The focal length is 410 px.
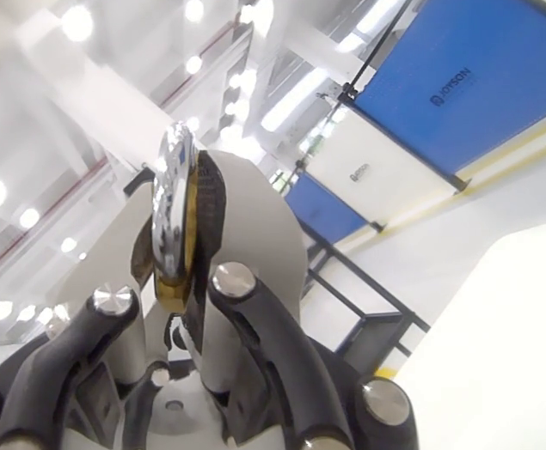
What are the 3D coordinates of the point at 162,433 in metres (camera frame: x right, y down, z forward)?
(-0.047, 0.089, 0.175)

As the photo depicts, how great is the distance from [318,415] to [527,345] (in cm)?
48.3

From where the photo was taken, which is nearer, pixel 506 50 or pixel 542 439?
pixel 542 439

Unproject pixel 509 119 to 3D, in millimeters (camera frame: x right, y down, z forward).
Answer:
(1401, -635, 2686)

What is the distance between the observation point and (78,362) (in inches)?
3.08

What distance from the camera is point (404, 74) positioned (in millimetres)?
2790

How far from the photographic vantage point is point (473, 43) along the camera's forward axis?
7.840 feet

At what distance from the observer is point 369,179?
374.3cm

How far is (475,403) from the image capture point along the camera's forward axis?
1.569ft

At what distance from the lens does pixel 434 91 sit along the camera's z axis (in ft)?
9.172

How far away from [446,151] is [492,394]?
9.731ft

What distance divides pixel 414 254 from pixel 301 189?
1369 mm

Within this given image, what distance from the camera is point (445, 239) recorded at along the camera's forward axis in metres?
2.856

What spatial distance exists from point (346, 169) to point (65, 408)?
381.9 cm

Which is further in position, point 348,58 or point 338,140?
point 348,58

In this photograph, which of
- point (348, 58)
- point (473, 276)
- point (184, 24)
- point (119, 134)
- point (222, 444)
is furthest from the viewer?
point (348, 58)

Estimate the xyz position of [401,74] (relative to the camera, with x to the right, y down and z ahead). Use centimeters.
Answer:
(82.8, -98.5, 280.3)

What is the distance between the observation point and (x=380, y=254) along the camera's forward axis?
147.71 inches

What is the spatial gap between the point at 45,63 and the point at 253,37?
329.9cm

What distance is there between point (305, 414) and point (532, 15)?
2587 millimetres

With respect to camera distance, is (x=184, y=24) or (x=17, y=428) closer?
(x=17, y=428)

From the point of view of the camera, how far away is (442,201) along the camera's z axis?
3.382 m

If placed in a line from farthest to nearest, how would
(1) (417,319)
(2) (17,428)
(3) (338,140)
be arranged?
(3) (338,140)
(1) (417,319)
(2) (17,428)
